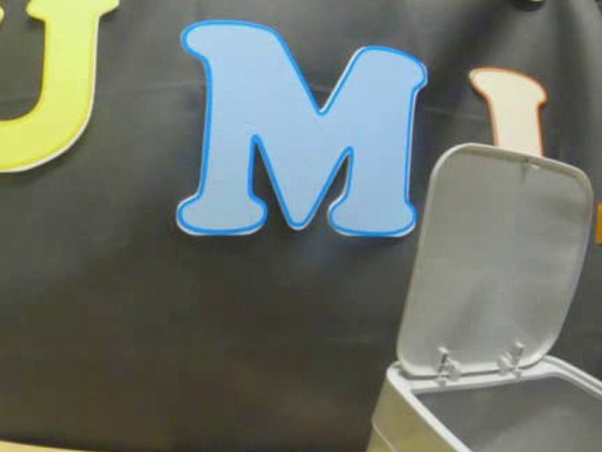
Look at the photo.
Of pixel column 344, row 360 and pixel column 508, row 385, the more remote from the camera is pixel column 344, row 360.
Measured from the camera, pixel column 267, row 4 is 62.5 cm away.
Relative to the camera, pixel column 301, row 246 sits at a depth of 63.3 cm.
A string stretched from pixel column 399, row 202 to pixel column 232, row 51 would measure 34.2 cm.
Pixel column 320, row 69 and pixel column 301, row 246 sit about 29.8 cm from each other.
distance from pixel column 508, row 385 to pixel column 267, row 4 is roughly 64.0 cm
From the lens, pixel column 232, row 51 is about 60.2 cm away.
